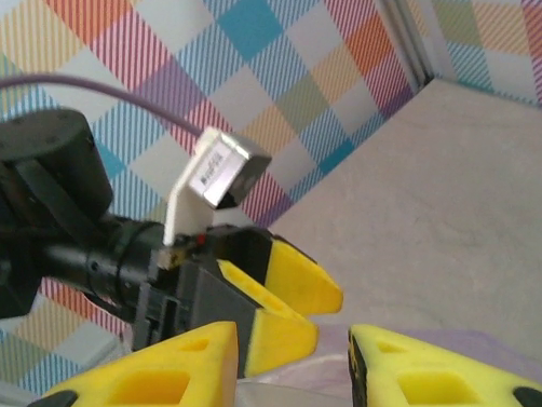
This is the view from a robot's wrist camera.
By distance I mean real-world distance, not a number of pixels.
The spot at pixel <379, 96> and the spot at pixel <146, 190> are 49.4 centimetres apart.
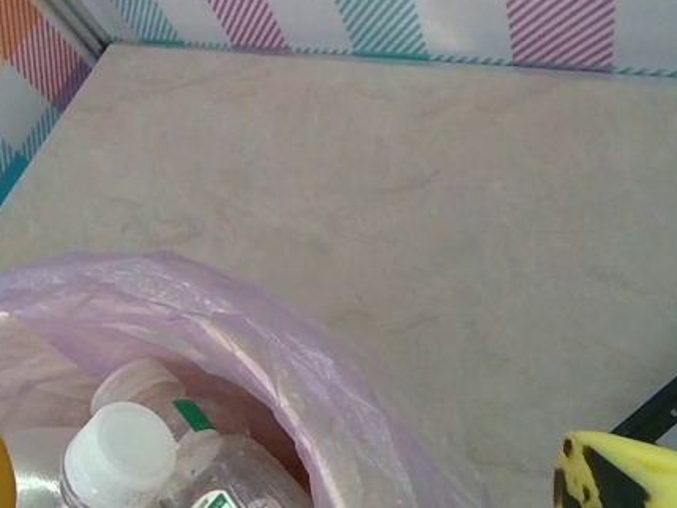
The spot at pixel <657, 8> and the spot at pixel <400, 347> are 33.7 centimetres apart.
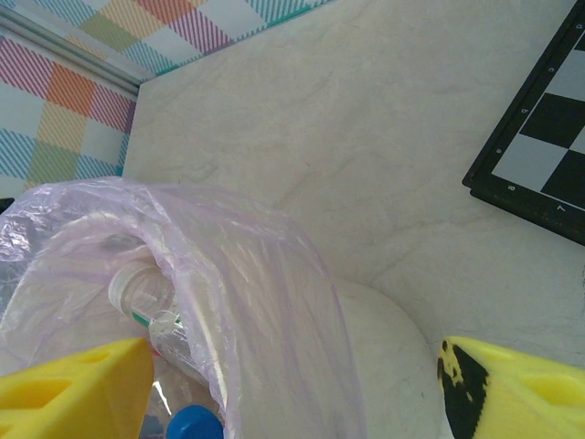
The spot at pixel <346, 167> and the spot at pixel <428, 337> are 22.1 centimetres apart.
